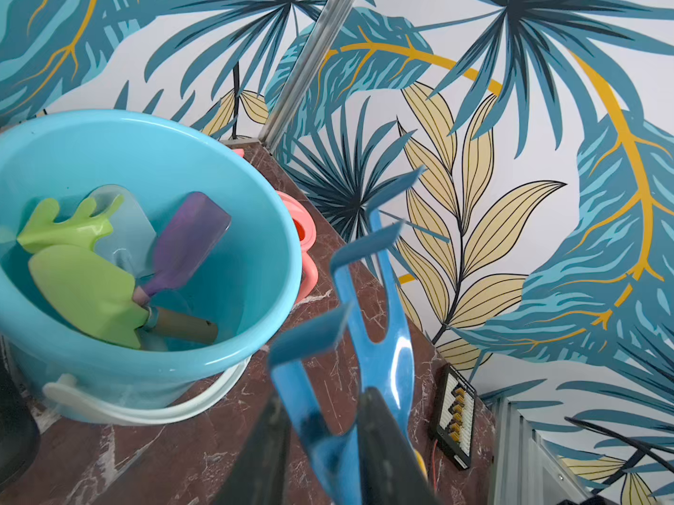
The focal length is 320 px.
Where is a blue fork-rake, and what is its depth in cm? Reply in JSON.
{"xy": [394, 349], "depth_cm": 12.6}
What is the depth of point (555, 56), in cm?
47.3
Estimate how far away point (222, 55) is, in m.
0.53
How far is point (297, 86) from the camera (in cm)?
70.2
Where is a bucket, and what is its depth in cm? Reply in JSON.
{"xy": [65, 154], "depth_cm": 24.0}
